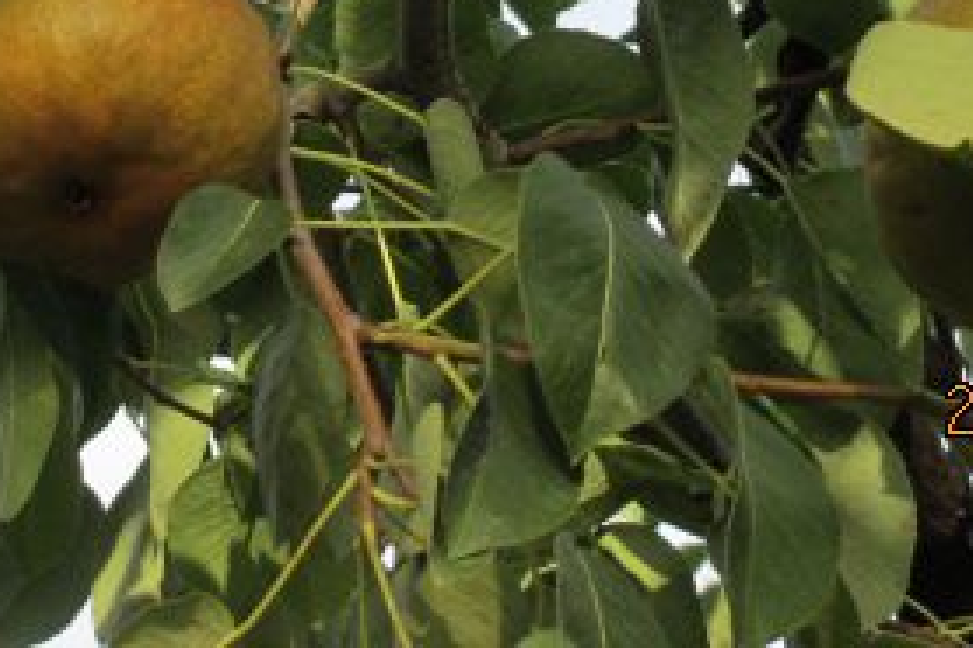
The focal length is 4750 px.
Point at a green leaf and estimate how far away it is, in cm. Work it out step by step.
Location: (603, 306)
Endpoints: (554, 155), (638, 418)
Size in the image = √((638 - 554)² + (418 - 155)²) = 276 px
True size ≈ 5.5 cm
Distance = focal length × true size / size in the image = 4750 × 5.5 / 276 = 94.7 cm
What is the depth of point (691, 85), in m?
1.06
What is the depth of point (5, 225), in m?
0.94
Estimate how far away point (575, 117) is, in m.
1.25
